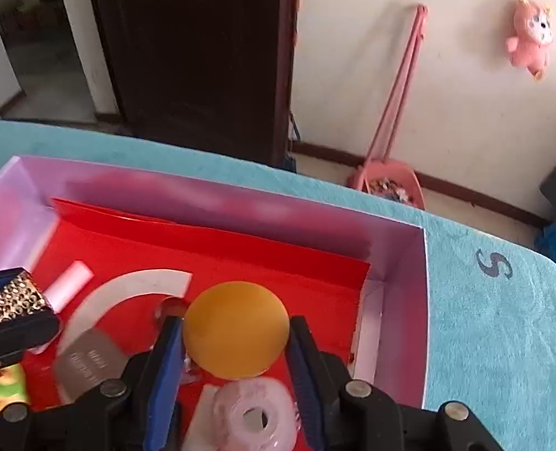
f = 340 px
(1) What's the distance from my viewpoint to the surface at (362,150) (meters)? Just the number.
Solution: 1.288
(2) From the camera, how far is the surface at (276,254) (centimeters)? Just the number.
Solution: 22.1
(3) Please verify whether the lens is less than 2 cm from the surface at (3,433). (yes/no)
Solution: No
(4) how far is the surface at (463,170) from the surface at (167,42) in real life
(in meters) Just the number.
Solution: 1.156
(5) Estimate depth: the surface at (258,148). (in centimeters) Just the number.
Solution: 104.0
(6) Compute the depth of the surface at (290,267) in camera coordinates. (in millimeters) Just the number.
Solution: 227
